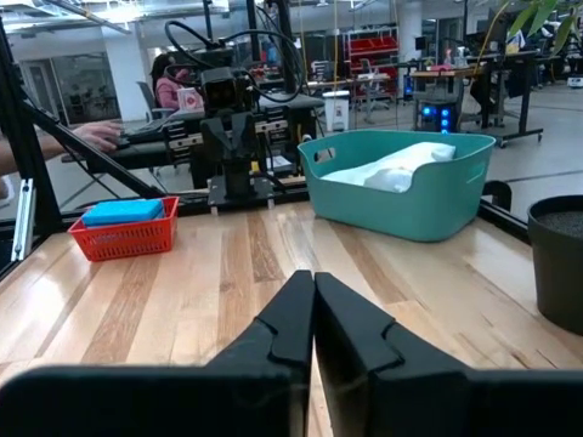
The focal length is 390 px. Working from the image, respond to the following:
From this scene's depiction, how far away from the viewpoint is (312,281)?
97 mm

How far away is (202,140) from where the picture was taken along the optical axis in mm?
572

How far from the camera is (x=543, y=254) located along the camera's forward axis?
360mm

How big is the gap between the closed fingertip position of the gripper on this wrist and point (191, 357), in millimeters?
301

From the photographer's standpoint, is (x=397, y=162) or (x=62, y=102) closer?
(x=397, y=162)

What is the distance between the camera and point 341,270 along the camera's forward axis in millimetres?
507

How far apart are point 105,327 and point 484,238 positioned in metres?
0.499

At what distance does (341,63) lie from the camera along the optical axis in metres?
4.994

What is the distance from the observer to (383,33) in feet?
16.331

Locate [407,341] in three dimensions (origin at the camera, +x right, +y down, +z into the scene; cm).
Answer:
(1.9, 2.1, 6.7)

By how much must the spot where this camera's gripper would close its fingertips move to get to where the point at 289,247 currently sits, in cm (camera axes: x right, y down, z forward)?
(-0.9, 2.3, 47.3)

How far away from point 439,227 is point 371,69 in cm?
493.4

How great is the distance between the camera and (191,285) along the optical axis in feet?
1.627

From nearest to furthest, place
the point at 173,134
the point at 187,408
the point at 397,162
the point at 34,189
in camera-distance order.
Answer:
the point at 187,408
the point at 173,134
the point at 397,162
the point at 34,189

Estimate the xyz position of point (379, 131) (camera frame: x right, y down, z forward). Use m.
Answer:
(0.162, -0.160, 0.735)

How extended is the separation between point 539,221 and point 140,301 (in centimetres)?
44.0

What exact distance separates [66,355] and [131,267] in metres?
0.186

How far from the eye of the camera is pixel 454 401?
0.122 ft

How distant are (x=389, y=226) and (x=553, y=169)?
3750mm

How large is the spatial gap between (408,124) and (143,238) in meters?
5.053

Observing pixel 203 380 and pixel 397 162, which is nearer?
pixel 203 380

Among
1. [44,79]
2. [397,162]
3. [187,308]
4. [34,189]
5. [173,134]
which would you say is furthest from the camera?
[44,79]

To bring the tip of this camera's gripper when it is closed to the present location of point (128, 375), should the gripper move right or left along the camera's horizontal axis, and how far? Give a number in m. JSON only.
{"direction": "left", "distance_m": 0.021}

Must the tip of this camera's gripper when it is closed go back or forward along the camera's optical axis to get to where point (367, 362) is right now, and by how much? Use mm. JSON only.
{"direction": "back", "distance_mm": 48}

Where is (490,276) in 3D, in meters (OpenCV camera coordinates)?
(0.229, 0.067, 0.464)

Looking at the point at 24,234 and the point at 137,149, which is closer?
the point at 24,234

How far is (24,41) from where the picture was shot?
4174 mm
